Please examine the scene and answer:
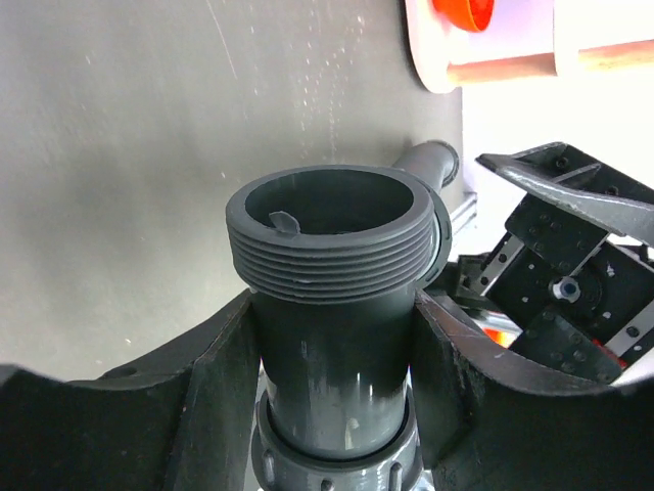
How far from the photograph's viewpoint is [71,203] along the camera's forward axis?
0.235 metres

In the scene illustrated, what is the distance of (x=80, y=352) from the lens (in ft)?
0.822

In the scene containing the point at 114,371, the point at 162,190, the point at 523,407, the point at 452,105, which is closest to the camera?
the point at 523,407

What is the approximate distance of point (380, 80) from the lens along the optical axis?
0.493 meters

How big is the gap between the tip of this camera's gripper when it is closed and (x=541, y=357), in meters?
0.165

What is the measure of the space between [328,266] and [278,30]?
32.5cm

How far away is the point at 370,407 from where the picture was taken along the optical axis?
12.0 cm

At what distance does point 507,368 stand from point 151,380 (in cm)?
6.5

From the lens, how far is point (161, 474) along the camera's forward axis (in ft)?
0.225

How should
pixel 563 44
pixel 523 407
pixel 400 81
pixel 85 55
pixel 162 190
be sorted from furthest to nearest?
pixel 400 81, pixel 563 44, pixel 162 190, pixel 85 55, pixel 523 407

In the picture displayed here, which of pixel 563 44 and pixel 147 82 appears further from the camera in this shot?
pixel 563 44

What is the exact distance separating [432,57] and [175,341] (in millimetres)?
559

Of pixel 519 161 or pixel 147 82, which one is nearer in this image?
pixel 519 161

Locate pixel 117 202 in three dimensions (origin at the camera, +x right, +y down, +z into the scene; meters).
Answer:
(-0.140, -0.029, 0.257)

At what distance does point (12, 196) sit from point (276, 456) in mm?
198

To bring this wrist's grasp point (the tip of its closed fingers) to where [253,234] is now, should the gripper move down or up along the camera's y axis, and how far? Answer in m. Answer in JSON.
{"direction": "up", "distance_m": 0.022}

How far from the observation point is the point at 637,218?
0.184 m

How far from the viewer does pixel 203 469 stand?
8.2cm

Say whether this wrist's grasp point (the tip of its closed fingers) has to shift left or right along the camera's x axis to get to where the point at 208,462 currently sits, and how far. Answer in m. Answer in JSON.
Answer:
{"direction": "left", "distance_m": 0.028}

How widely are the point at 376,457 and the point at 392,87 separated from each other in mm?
482

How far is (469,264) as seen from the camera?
54.5 cm

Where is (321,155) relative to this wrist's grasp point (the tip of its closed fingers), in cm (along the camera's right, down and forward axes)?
(-1.2, -11.4, 27.0)

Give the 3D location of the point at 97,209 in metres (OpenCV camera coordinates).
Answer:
(-0.147, -0.023, 0.248)

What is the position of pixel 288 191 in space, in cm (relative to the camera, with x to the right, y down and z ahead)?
(-1.4, -1.8, 13.0)

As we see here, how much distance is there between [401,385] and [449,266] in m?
0.483

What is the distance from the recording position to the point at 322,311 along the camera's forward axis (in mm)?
101

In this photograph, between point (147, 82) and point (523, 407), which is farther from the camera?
point (147, 82)
